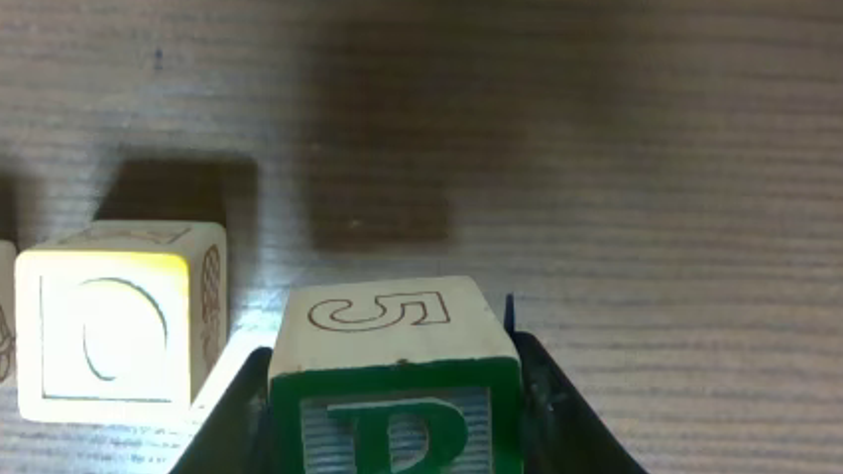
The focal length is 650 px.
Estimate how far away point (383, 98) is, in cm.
13.6
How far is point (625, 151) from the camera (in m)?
0.139
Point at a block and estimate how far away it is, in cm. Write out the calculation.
Pixel: (395, 367)
Endpoints: (272, 403), (520, 403)
Size in the image = 520 - 272 = 248 px
True size ~ 2.8 cm
Distance from the camera = focal length * true size / size in the image = 650 * 2.8 / 248 = 7.3 cm
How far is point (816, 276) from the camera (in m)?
0.142
